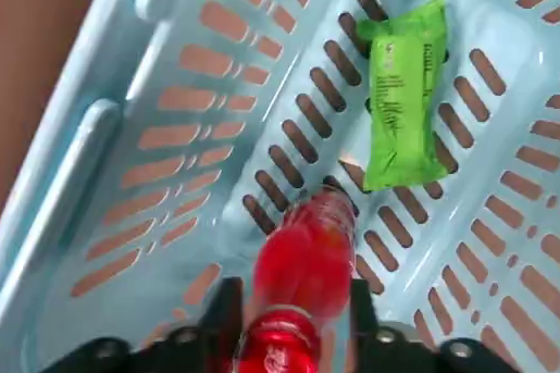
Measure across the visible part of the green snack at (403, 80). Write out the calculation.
Physical span ≈ 11.7 cm
Edge pixels: (402, 14), (407, 186)
Span in pixels = √((407 − 402)² + (186 − 14)²) = 172 px
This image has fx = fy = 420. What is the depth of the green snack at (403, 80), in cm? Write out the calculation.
Depth = focal length × physical span / span in pixels = 420 × 11.7 / 172 = 28.6 cm
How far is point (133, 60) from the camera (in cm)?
14.8
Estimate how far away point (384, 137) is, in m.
0.28
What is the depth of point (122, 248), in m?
0.21
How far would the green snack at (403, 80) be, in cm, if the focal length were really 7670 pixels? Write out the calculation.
Depth = focal length × physical span / span in pixels = 7670 × 11.7 / 172 = 521.7 cm
